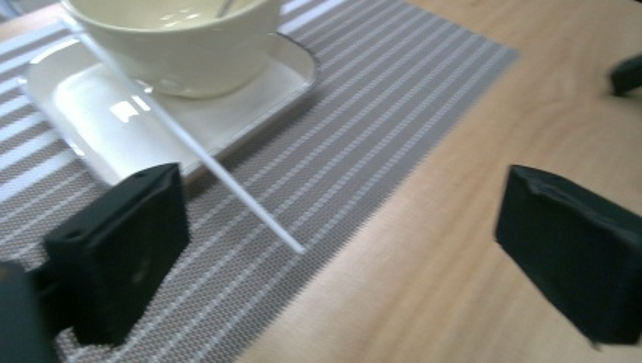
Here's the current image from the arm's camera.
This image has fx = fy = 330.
**the spot at pixel <37, 120> further from lens than the spot at pixel <193, 44>**
yes

**Which is nearer to the camera, would you say: the spot at pixel <235, 242> or the spot at pixel <580, 155>?**
the spot at pixel <235, 242>

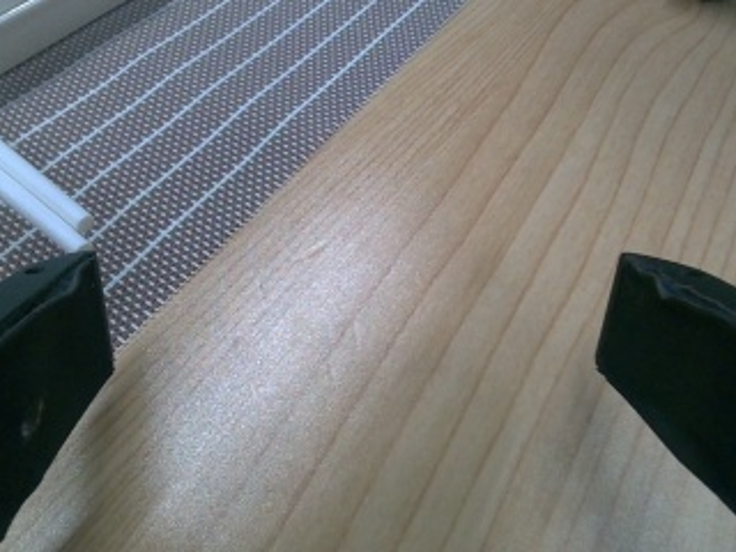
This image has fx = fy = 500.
**the spot at pixel <17, 247> further from lens than the spot at pixel <58, 44>**
no

**Which is nearer to the camera, would you say: the spot at pixel <392, 95> or the spot at pixel <622, 332>?**
the spot at pixel <622, 332>

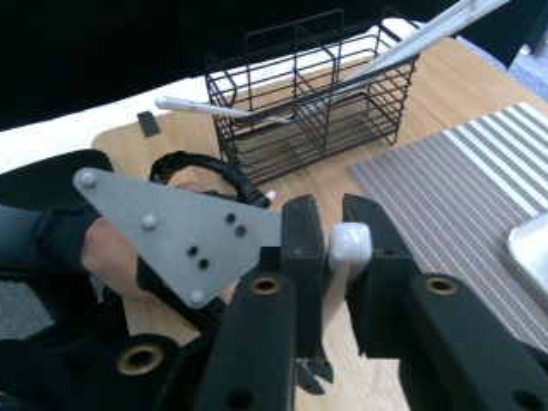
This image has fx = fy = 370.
**the spot at pixel <29, 307> further from lens than the spot at pixel <526, 329>**
yes

**Which is nearer to the camera, would you say: the spot at pixel <535, 307> or the spot at pixel <303, 166>?**
the spot at pixel <535, 307>

